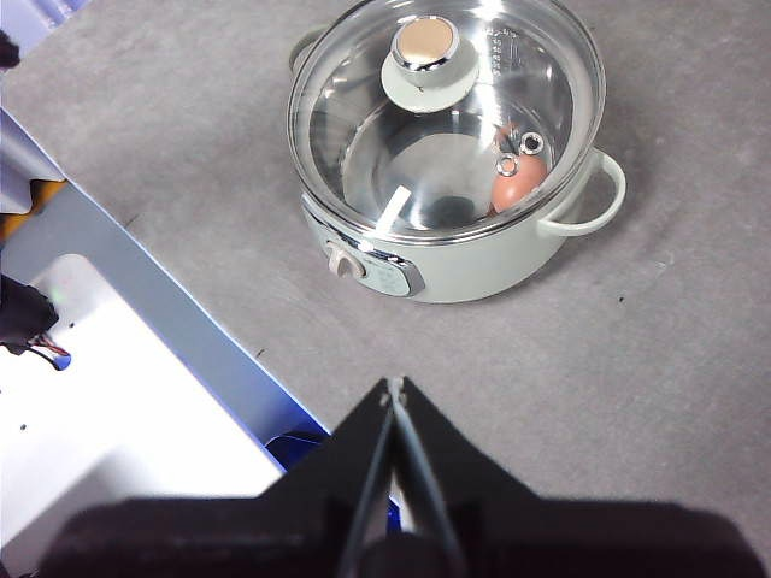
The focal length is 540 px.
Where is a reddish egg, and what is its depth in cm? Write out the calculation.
Location: (510, 189)
Opposite edges: (493, 202), (541, 159)
Span in the image = sqrt((541 - 493)**2 + (202 - 159)**2) = 64 px
Physical span ~ 5.4 cm
Depth = focal length * physical span / span in the image = 540 * 5.4 / 64 = 45.6 cm
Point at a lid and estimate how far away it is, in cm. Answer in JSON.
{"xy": [494, 141], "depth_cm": 51.6}
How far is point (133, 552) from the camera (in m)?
0.05
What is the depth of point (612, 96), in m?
0.55
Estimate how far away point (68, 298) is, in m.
0.57
